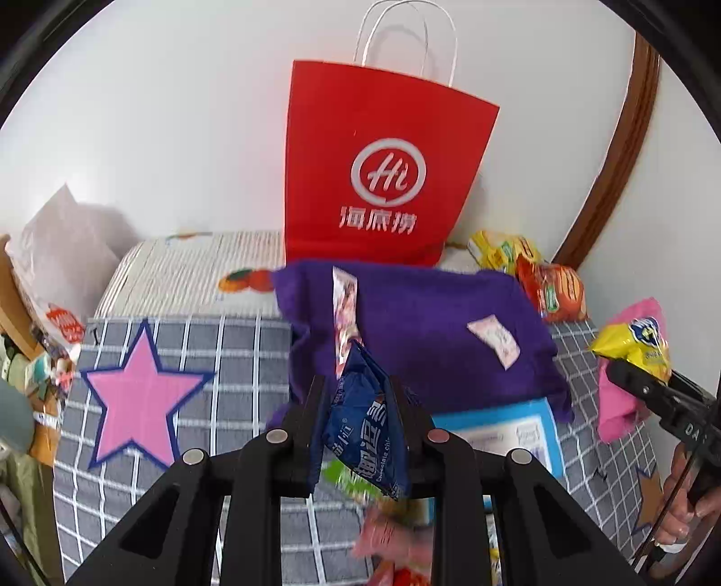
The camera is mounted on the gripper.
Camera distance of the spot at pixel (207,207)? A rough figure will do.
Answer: Roughly 38 centimeters from the viewpoint.
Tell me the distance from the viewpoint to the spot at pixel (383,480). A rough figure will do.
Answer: The camera is 10 centimeters from the spot at pixel (383,480).
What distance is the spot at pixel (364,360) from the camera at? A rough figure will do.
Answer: About 13 centimeters.
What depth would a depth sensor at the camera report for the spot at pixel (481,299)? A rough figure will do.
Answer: Depth: 38 centimeters.
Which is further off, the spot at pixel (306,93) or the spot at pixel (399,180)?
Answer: the spot at pixel (399,180)
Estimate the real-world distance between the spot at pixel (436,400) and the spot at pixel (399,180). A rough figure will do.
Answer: The distance is about 25 centimeters.
